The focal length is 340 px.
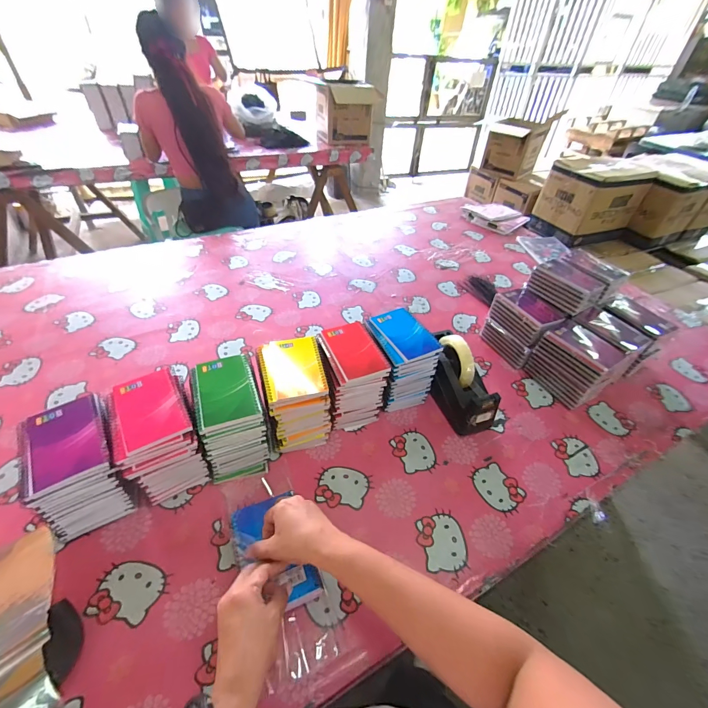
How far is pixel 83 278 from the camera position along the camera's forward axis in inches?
38.21

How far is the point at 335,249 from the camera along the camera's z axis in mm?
1141

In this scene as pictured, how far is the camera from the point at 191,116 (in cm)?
142.3

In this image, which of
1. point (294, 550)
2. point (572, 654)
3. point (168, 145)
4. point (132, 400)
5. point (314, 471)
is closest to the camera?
point (294, 550)

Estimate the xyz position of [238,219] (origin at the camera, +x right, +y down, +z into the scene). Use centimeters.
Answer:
(-58.4, -67.6, 172.3)

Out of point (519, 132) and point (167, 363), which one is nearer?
point (167, 363)

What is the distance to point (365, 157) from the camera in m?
2.193

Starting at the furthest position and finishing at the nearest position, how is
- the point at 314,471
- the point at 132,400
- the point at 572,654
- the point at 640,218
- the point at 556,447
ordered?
1. the point at 640,218
2. the point at 572,654
3. the point at 556,447
4. the point at 314,471
5. the point at 132,400

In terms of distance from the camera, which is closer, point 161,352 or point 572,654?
point 161,352

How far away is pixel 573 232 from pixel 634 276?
1.315ft

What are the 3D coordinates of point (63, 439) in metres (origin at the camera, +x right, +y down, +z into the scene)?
(-0.385, 0.113, 0.454)

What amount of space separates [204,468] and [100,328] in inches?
19.97

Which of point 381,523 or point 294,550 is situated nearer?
point 294,550

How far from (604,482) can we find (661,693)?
97.3 cm

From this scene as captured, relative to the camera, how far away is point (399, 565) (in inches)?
14.15

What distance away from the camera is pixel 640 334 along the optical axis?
724mm

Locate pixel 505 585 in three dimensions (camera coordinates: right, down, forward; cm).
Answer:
(53.1, 81.4, 120.0)

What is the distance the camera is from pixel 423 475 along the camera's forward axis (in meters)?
0.596

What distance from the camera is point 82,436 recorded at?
460 millimetres

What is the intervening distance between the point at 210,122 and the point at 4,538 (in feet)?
5.149

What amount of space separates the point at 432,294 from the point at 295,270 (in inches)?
16.45

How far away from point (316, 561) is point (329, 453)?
24.7 centimetres

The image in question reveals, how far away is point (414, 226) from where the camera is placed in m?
1.318
